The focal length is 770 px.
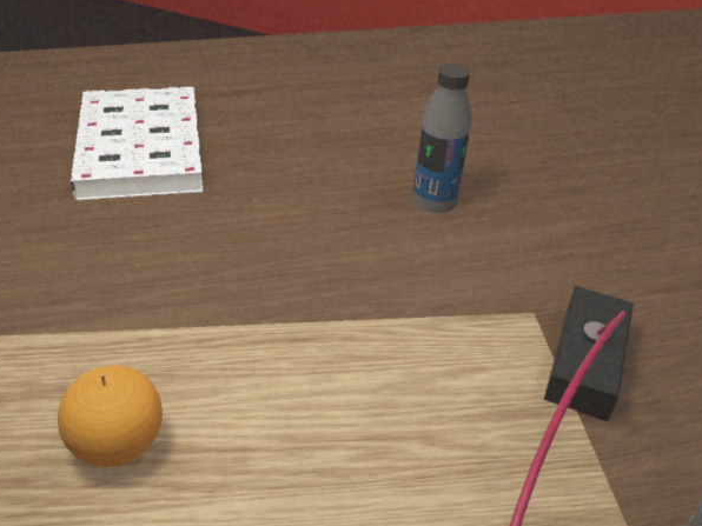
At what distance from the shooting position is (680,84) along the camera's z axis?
109.2cm

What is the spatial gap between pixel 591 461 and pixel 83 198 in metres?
0.555

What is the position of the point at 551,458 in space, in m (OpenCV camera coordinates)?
(0.151, 0.147, 0.586)

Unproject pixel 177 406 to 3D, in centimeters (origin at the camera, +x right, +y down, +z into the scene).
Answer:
(-13.5, 11.2, 60.1)

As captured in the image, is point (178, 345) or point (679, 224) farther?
point (679, 224)

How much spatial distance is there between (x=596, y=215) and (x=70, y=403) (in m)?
0.571

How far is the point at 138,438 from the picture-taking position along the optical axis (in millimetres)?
528

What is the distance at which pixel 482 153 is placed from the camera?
91.8cm

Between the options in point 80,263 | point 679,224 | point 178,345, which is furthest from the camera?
point 679,224

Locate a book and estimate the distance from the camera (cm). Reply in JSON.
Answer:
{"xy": [137, 144], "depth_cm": 84.4}

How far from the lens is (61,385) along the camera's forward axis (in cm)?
61.0

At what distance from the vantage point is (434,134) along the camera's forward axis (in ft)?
2.502

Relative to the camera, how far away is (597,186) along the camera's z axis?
0.878 metres

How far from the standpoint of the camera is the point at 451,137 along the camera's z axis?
76.0 centimetres

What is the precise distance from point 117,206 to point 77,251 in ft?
0.255

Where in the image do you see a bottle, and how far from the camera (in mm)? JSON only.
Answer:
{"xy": [443, 141], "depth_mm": 763}

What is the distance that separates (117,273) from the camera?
718mm

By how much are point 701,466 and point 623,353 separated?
0.327 ft
